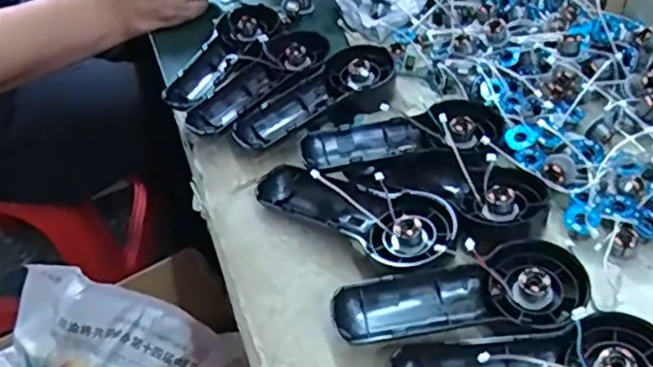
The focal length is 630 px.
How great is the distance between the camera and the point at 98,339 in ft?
2.484

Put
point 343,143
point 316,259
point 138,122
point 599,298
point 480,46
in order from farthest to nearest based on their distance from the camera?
1. point 138,122
2. point 480,46
3. point 343,143
4. point 316,259
5. point 599,298

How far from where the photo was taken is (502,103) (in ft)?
1.634

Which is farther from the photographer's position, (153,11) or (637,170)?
(153,11)

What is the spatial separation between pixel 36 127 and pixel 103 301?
0.845 ft

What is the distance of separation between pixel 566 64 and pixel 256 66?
258 millimetres

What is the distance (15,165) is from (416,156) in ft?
2.112

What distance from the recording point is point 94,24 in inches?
25.75

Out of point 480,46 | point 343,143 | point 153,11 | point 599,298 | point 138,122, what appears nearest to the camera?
point 599,298

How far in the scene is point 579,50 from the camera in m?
0.501

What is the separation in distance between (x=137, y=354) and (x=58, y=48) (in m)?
0.373

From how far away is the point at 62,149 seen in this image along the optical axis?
877 mm

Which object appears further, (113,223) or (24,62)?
(113,223)

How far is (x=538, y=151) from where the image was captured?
1.535 feet

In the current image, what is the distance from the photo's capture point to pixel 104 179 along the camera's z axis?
3.110ft

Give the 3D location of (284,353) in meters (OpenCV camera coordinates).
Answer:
(-0.026, 0.107, 0.393)

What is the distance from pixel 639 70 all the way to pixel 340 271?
0.288m

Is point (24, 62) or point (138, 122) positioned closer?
point (24, 62)

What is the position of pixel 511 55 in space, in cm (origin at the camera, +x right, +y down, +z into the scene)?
(16.0, -11.1, 54.2)

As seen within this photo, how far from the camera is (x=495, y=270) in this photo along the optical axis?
392mm

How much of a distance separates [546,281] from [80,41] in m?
0.527

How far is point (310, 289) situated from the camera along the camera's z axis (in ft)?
1.370

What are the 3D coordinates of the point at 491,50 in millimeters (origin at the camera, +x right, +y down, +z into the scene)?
(143, -115, 541)
